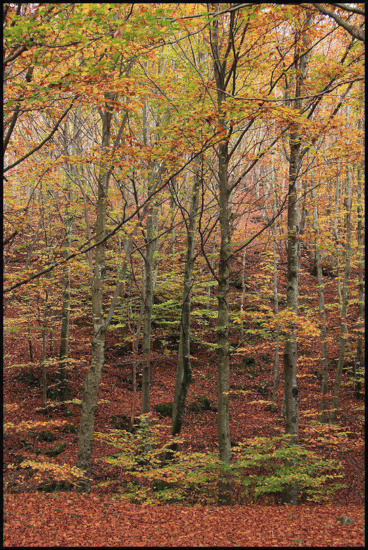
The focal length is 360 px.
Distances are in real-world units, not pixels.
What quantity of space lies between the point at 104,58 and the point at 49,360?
9.55m

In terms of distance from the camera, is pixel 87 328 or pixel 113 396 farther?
pixel 87 328

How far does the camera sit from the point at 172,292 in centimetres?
1669

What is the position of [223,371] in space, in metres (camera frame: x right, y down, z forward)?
(0.72, 1.78, 6.67)

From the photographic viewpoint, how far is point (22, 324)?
46.4 ft

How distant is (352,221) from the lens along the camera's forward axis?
13.5 metres

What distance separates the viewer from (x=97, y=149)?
6047 mm

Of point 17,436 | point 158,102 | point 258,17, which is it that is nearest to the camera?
point 258,17

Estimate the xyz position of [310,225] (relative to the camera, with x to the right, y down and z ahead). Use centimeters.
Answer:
(867, -343, 2495)

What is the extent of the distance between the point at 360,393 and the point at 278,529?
9.68 meters

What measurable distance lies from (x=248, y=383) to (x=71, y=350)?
24.6ft

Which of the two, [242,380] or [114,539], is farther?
[242,380]

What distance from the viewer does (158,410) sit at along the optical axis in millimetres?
12789

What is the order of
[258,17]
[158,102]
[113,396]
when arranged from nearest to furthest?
1. [258,17]
2. [158,102]
3. [113,396]

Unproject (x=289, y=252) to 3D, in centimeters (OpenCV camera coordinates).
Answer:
(222, -48, 765)

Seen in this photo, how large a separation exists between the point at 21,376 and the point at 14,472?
18.9ft

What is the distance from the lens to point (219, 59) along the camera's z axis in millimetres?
6238

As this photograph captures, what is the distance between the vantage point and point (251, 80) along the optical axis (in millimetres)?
7988

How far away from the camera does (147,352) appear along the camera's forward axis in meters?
9.24

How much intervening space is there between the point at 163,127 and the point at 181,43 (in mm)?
5925

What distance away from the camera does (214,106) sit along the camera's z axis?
662 centimetres

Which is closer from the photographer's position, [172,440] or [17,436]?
[172,440]

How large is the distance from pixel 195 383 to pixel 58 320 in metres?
6.72
